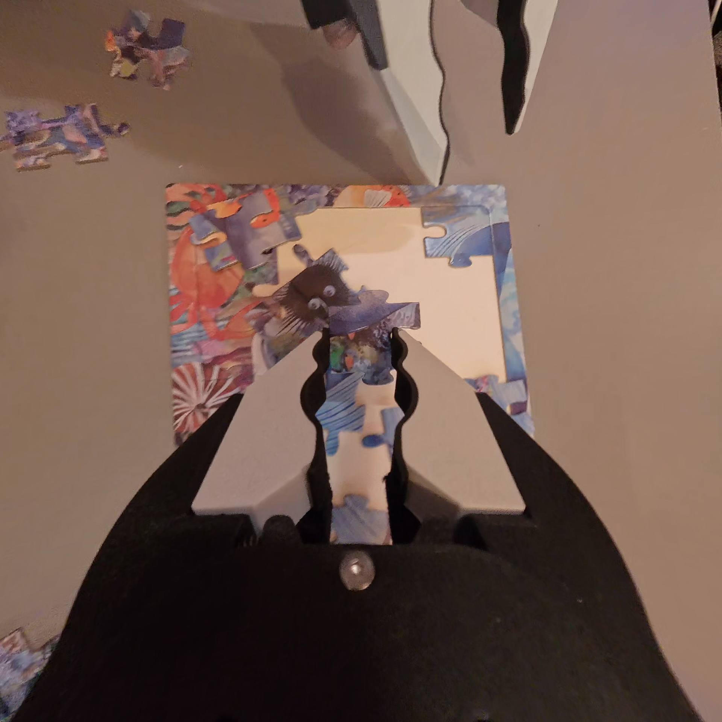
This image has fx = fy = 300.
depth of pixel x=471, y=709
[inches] 1.5in.
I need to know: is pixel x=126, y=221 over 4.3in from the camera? Yes.
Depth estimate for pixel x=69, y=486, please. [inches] 6.4in.
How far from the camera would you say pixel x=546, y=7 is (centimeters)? 12.3cm.
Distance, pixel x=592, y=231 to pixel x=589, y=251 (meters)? 0.015m.
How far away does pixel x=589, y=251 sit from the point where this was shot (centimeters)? 21.3cm.
